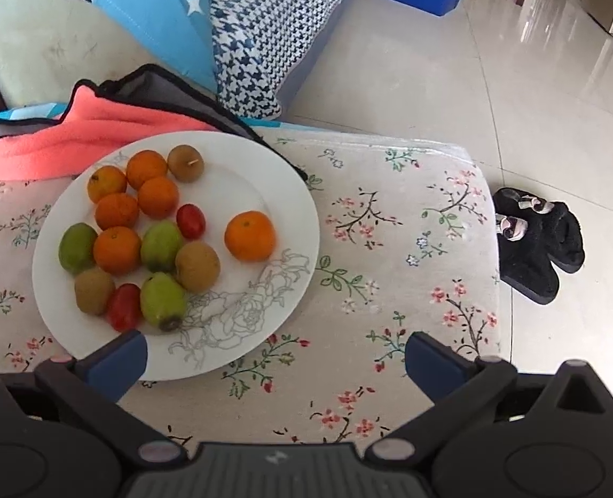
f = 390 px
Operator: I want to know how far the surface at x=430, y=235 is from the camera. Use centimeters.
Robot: 29.1 cm
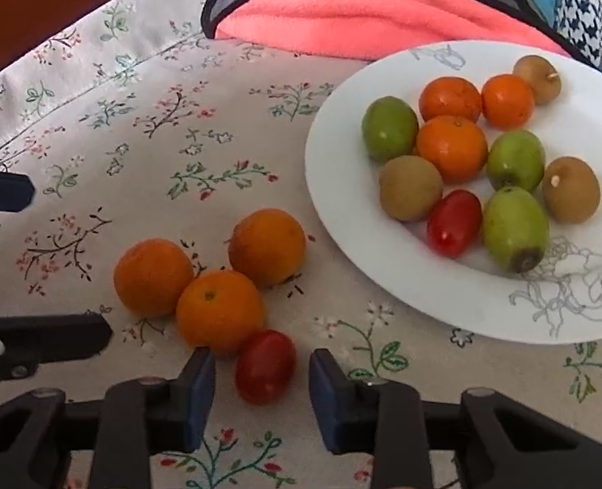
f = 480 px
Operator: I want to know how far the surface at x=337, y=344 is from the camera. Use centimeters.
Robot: 17.7 cm
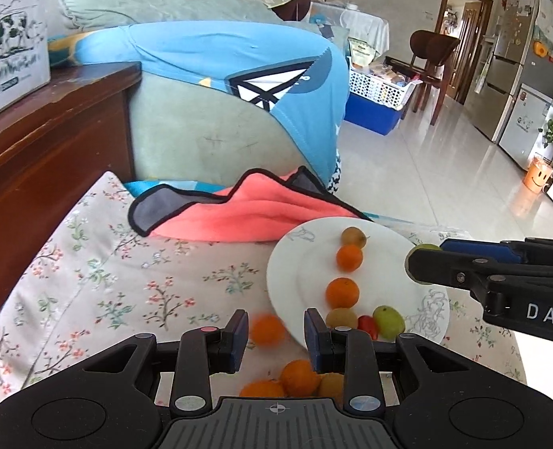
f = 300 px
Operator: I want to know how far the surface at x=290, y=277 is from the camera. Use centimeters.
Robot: 30.0 cm
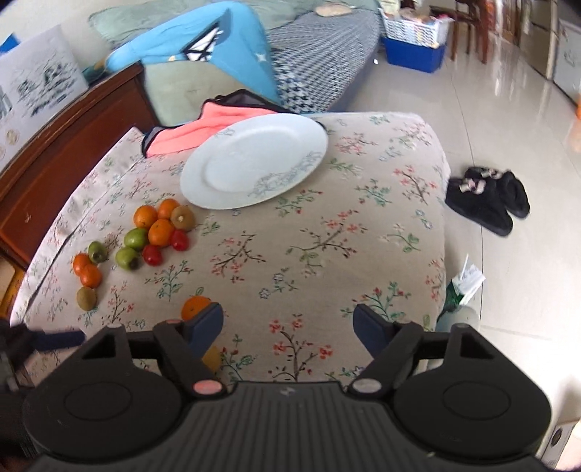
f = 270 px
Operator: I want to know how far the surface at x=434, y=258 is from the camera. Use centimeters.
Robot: 22.4 cm
